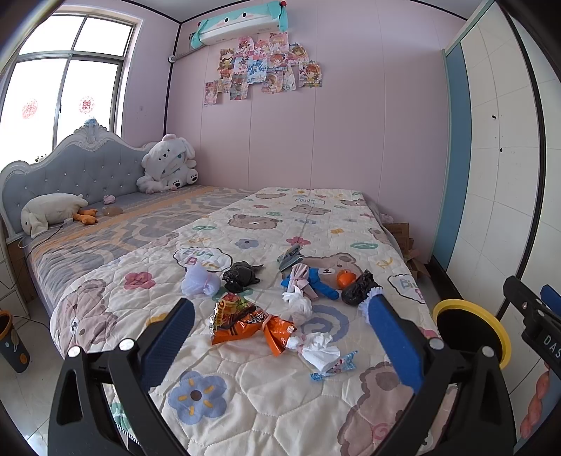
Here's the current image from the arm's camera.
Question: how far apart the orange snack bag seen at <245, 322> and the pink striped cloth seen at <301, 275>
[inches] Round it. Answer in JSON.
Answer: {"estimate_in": 7}

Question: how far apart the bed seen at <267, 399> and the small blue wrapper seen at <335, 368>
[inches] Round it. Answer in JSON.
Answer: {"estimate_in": 4}

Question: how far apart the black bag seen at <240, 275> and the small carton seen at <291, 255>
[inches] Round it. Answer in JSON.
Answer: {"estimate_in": 6}

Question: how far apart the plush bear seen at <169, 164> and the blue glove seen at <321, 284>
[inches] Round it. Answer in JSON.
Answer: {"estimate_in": 80}

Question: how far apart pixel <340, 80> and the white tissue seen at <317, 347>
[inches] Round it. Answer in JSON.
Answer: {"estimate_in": 77}

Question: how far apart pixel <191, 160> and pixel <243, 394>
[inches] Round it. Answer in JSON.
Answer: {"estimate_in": 91}

